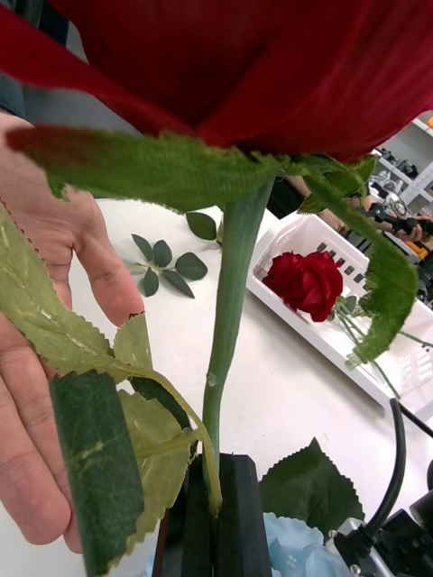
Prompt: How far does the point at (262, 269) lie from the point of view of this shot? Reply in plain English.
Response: Looks like 646 mm.

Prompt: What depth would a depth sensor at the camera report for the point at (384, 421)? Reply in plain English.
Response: The camera is 547 mm from the point at (384, 421).

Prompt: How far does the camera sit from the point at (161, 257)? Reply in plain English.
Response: Depth: 524 mm.

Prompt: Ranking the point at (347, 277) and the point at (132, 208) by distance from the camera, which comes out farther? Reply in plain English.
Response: That would be the point at (347, 277).

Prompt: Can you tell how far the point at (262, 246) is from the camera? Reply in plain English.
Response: The camera is 558 mm from the point at (262, 246).

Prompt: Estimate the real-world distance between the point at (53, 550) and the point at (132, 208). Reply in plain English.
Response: That's roughly 476 mm.

